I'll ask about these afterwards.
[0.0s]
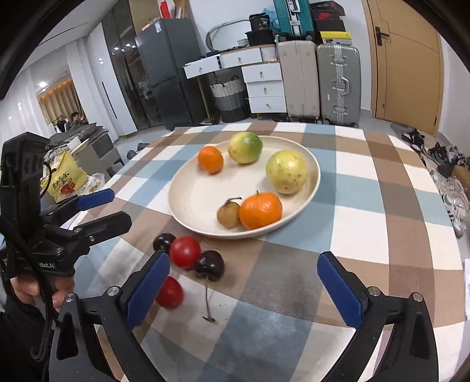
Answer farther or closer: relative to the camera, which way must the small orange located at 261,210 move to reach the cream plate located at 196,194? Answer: Farther
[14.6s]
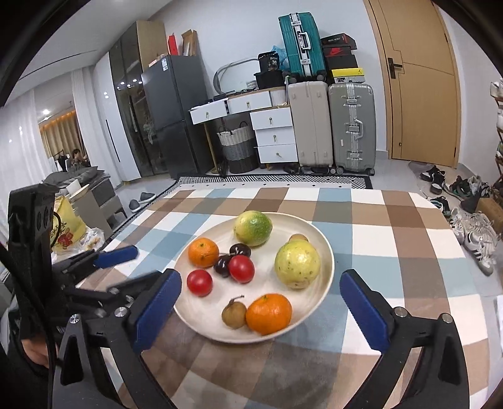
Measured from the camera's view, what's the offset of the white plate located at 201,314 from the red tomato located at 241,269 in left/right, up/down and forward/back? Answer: 0.04m to the left, 0.05m down and 0.02m back
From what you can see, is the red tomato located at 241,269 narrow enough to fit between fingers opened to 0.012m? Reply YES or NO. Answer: NO
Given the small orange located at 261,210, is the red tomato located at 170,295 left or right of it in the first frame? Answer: Left
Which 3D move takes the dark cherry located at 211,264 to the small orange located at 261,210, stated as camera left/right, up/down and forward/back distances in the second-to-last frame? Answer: 0.04m to the right, 0.05m up and 0.01m forward
